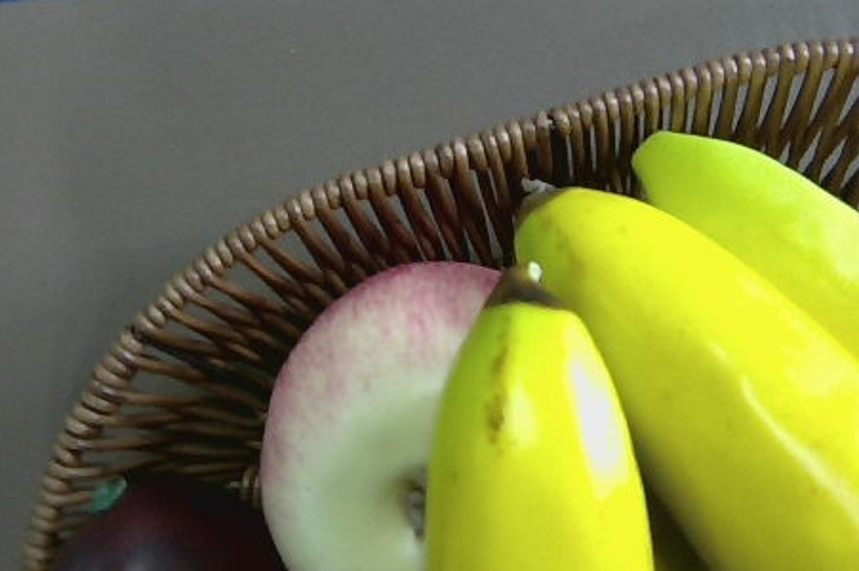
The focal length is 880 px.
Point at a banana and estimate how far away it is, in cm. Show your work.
Position in the image: (538, 526)
Opposite edges: (435, 444), (629, 444)
Span in the image = 629 - 435 = 194 px
Real span ~ 3.1 cm
Depth = focal length * real span / span in the image = 880 * 3.1 / 194 = 14.1 cm
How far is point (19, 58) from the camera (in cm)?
25.5
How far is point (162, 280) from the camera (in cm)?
25.1
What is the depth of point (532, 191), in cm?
20.8
